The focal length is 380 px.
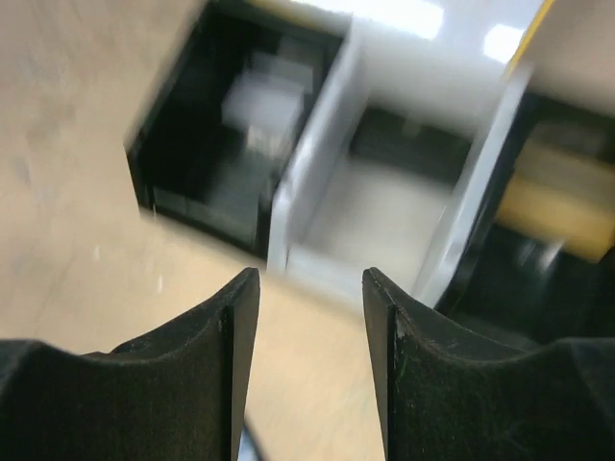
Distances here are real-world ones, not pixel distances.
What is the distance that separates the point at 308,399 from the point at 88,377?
28.3cm

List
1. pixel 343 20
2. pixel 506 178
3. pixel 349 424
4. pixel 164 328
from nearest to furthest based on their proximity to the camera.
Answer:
pixel 164 328 → pixel 506 178 → pixel 349 424 → pixel 343 20

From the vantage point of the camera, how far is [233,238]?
0.288 meters

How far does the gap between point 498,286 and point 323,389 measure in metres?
0.159

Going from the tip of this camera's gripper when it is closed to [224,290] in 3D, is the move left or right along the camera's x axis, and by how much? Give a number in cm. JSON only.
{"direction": "left", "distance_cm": 2.7}

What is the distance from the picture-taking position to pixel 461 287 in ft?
0.767

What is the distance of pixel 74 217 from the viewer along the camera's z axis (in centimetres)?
36.0

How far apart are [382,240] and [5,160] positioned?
38.8 centimetres

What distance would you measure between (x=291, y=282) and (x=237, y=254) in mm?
54

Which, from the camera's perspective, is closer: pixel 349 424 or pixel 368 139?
pixel 349 424

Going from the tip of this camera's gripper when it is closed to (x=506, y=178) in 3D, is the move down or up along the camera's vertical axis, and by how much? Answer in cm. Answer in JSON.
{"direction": "up", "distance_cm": 5.2}

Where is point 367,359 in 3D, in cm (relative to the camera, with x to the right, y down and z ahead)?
(4.3, 9.9, 30.0)

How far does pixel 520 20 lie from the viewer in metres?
0.272

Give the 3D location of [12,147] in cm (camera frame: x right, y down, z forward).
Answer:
(-31.1, -9.1, 38.4)

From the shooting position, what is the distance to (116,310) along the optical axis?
0.337 m

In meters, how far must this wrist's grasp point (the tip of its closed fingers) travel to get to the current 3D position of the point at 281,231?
0.112

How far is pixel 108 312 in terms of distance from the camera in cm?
33.8

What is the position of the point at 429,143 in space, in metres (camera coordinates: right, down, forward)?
(0.095, -0.076, 0.312)

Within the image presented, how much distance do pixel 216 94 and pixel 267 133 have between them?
0.054 meters

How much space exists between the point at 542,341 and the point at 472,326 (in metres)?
0.051

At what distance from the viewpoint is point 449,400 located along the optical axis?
5.6 cm

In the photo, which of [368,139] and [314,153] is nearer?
[314,153]

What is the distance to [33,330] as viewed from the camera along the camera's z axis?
0.344 m

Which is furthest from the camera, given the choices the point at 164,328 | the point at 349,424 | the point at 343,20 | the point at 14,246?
the point at 14,246

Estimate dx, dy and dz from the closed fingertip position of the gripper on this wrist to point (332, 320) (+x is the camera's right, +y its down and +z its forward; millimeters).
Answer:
(17, 54, 160)

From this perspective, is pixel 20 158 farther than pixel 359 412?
Yes

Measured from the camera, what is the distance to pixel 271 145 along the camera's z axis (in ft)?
1.110
